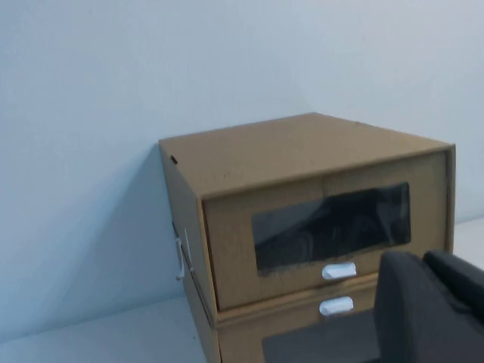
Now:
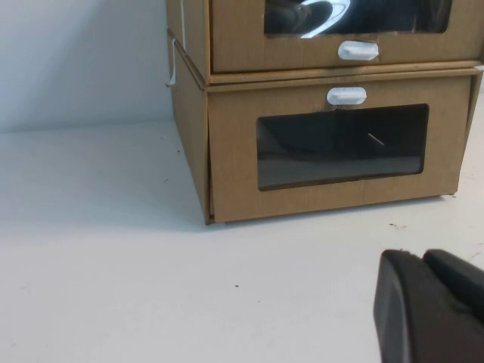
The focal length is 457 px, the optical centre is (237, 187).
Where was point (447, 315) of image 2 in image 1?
on the gripper
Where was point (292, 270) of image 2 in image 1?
out of view
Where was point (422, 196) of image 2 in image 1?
out of view
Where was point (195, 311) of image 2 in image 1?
out of view
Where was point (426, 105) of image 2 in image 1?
hidden
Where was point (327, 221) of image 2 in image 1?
out of view
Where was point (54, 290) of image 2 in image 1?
out of view
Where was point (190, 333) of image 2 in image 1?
out of view
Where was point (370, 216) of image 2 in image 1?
out of view
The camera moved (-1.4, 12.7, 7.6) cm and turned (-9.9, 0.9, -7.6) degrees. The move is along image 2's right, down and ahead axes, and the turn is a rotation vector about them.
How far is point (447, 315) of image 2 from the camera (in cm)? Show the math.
Match in image 1: it moves with the camera, so can't triangulate
Estimated depth: about 8.2 cm
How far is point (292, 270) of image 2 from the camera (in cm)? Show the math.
Match in image 1: out of view, so can't triangulate
Estimated depth: about 36.9 cm
